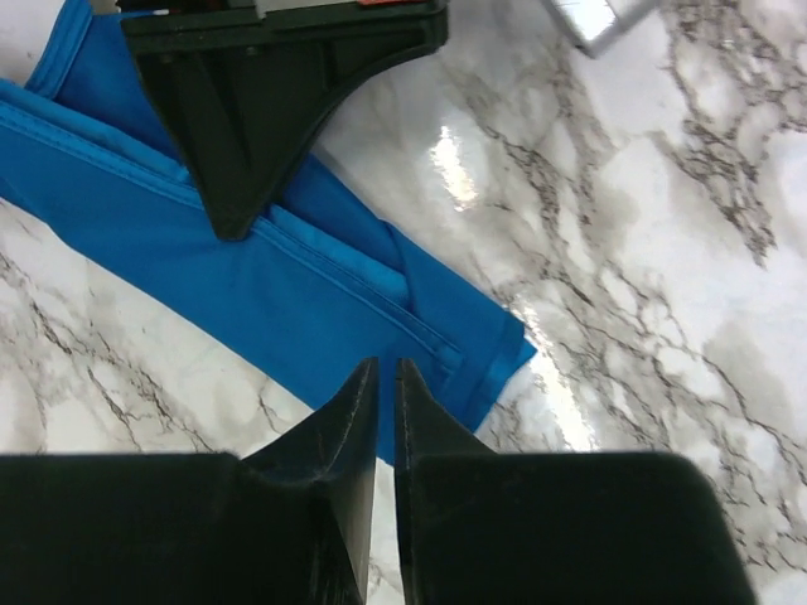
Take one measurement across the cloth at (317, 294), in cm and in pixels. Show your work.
Real size: about 24.4 cm
Edge pixels: (28, 82), (483, 416)
Size in pixels = sqrt((483 - 28)^2 + (416 - 82)^2) = 564 px
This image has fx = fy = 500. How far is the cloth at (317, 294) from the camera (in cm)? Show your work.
Depth = focal length * real size / size in pixels = 500 * 24.4 / 564 = 21.6 cm
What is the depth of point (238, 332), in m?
0.220
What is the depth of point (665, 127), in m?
0.207
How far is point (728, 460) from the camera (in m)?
0.221
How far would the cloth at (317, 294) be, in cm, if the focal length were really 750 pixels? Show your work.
Depth = focal length * real size / size in pixels = 750 * 24.4 / 564 = 32.4 cm
